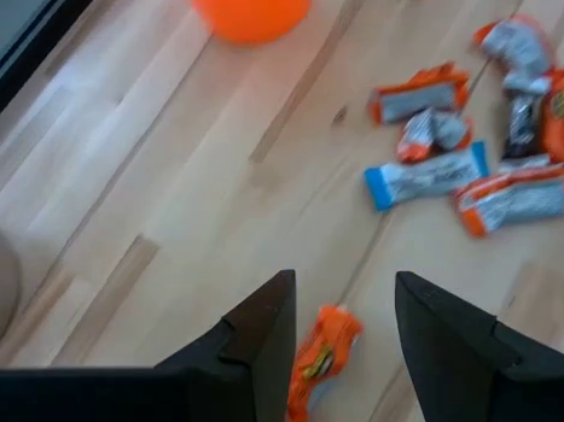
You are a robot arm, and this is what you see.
distance gripper fingertips→the orange basket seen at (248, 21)? [centimeters] No need to be exact. Number only.
28
